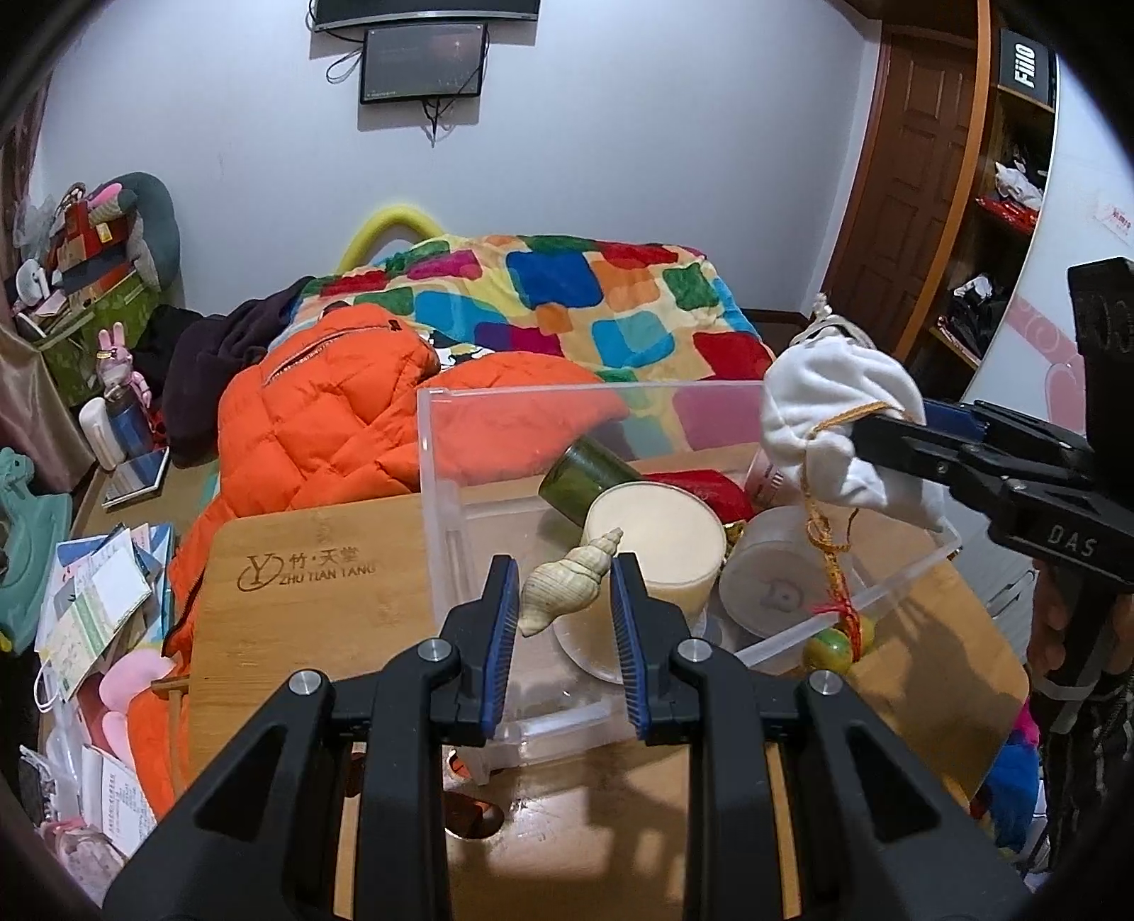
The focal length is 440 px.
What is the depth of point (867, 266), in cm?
167.2
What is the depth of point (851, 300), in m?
1.837
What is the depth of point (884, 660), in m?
0.184
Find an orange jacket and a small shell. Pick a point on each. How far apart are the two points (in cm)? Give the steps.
Orange jacket: at (320, 424), depth ≈ 29.0 cm
Small shell: at (560, 586), depth ≈ 11.6 cm
Difference across the image ≈ 19.4 cm
Depth difference = 29.0 − 11.6 = 17.4 cm
Total distance = √(difference across the image² + depth difference²) = √(19.4² + 17.4²) = 26.1 cm
